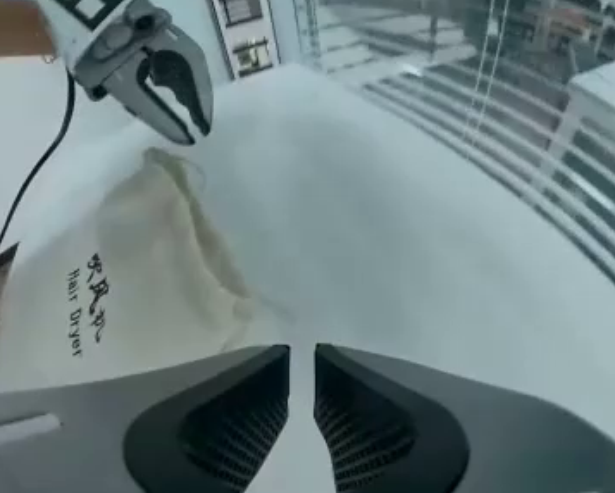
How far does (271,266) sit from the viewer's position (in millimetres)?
236

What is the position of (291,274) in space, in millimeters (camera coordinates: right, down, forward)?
(-14, 25, 229)

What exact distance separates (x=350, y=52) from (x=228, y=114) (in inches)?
9.93

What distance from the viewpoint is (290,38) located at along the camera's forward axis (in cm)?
53.0

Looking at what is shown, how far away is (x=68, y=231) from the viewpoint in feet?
0.93

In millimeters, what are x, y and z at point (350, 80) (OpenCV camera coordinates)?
(84, -314, 432)

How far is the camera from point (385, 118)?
14.42 inches

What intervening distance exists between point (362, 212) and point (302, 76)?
0.41 metres

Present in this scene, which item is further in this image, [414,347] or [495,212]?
[495,212]

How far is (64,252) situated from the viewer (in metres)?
0.26

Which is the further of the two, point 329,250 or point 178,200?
point 178,200

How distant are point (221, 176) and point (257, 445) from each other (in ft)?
0.98

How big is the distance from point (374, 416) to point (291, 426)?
0.11m

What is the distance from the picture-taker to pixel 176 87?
8.83 inches

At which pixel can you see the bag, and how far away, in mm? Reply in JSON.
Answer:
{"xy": [119, 281], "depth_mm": 235}

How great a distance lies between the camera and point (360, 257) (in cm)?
23.2

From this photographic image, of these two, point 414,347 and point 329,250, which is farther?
point 329,250

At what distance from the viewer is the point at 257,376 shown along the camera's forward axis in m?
0.09
